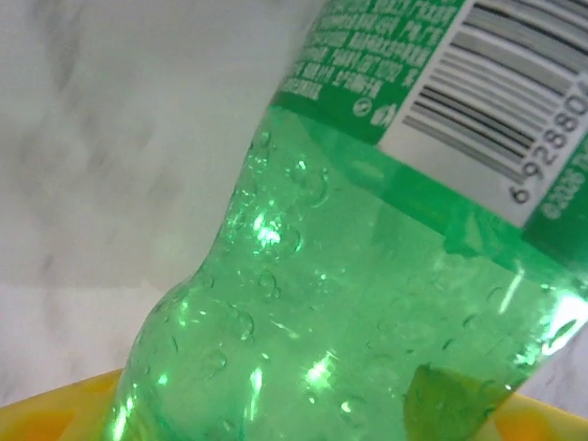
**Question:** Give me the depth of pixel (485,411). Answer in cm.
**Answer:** 6.2 centimeters.

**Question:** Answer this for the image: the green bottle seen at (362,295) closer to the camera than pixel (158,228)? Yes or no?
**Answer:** Yes.

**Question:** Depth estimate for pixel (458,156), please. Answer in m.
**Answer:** 0.054 meters.

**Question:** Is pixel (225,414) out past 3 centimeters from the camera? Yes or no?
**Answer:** Yes.

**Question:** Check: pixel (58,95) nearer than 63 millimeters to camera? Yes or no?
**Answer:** No.

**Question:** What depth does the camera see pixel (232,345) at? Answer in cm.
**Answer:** 6.0 centimeters.

